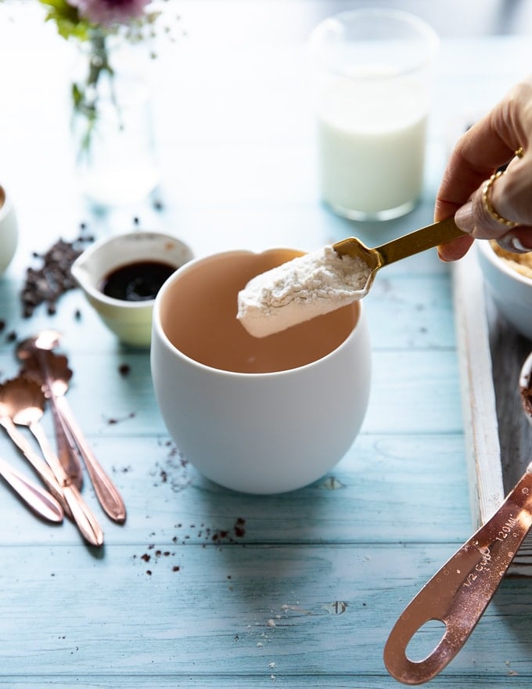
foreground pick, the small white bowl at column 117, row 258 vs the white ceramic mug at column 254, row 380: The white ceramic mug.
line length the gold spoon at column 398, row 246 to the white ceramic mug at column 254, row 380: 8.1 centimeters.
depth to the glass of milk at column 372, row 110: 73.5 centimeters.
3D distance between the glass of milk at column 372, row 110 and the glass vase at column 113, row 124: 14.8 centimeters.
the glass vase camera range: 74.1 centimeters.
which farther the spot at pixel column 242, row 357 vs the gold spoon at column 398, row 246: The spot at pixel column 242, row 357.
Euclidean the small white bowl at column 117, row 258–the spot at pixel column 242, row 357: 9.9 centimeters.
the spot at pixel column 94, row 52 vs the spot at pixel column 527, row 434 closest: The spot at pixel column 527, row 434.
